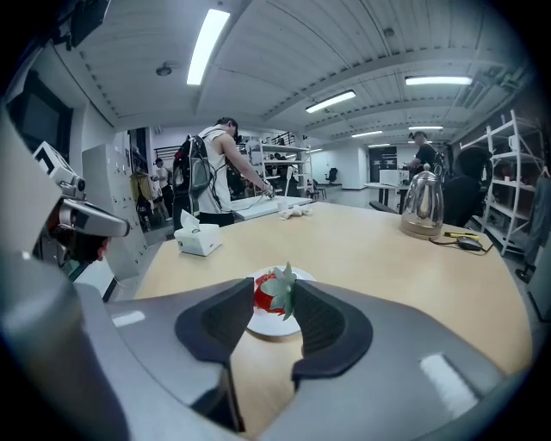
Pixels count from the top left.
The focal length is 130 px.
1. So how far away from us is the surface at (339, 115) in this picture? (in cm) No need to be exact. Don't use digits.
Three hundred one centimetres.
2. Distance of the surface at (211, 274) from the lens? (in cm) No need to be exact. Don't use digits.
Twenty-eight centimetres.
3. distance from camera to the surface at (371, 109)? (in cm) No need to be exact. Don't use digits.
Two hundred fifty-one centimetres.
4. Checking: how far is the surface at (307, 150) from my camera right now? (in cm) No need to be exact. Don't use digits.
Three hundred ninety-one centimetres.
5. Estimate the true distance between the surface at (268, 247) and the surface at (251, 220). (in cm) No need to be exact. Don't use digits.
Thirty centimetres.
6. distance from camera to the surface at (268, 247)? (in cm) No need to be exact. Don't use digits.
Thirty-nine centimetres.
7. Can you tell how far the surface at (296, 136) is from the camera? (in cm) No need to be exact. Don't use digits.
Four hundred fourteen centimetres.
